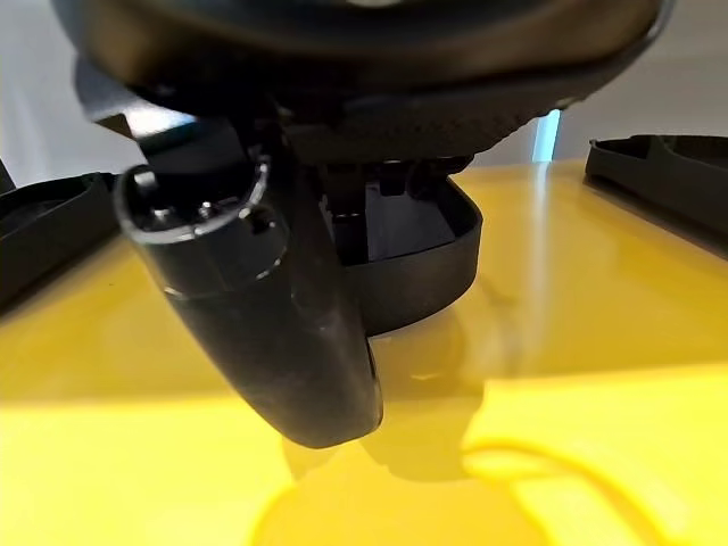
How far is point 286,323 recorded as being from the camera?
0.060 metres

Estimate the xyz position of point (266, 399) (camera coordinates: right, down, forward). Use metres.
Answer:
(-0.020, 0.024, 0.070)

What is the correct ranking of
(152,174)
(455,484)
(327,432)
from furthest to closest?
1. (455,484)
2. (327,432)
3. (152,174)

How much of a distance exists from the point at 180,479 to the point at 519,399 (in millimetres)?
127

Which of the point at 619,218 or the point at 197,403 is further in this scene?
the point at 619,218

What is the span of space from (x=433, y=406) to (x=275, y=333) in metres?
0.096

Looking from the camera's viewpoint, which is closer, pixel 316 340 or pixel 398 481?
pixel 316 340

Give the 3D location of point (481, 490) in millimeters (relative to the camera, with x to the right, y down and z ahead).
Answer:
(37, 66, 109)

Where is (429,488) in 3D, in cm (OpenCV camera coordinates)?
(2.1, 6.7, 11.1)

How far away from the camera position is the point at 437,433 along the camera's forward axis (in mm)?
127

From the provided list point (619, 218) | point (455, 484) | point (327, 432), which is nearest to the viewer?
point (327, 432)

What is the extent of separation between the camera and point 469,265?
15.1cm

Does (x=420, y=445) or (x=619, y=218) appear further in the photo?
(x=619, y=218)

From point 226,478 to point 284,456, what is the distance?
0.020 m

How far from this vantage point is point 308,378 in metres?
0.069

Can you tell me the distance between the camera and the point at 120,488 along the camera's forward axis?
11.7 centimetres

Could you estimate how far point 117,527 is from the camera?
10.6 cm

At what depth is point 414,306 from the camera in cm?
14.6

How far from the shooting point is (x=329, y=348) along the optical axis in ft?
0.224

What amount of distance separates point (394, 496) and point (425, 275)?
79mm

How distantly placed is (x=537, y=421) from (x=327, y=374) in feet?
0.323

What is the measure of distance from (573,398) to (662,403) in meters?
0.032

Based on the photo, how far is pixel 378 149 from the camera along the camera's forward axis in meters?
0.067
